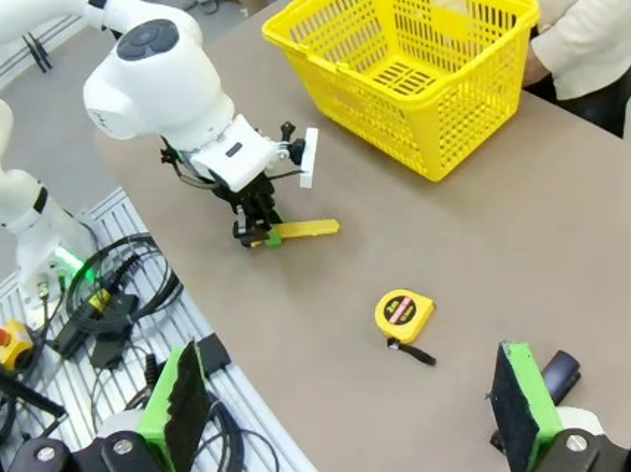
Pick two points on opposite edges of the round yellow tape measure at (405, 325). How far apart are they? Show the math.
True size ≈ 7.2 cm
Edge pixels: (405, 290), (405, 350)
Apparent size = 350 - 290 = 60 px
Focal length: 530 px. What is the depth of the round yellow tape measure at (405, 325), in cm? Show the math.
Depth = focal length · true size / apparent size = 530 · 7.2 / 60 = 63.6 cm
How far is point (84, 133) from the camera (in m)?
2.883
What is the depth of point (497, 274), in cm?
62.4
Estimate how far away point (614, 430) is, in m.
0.462
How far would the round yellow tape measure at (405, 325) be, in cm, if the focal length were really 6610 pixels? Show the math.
Depth = focal length · true size / apparent size = 6610 · 7.2 / 60 = 793.2 cm
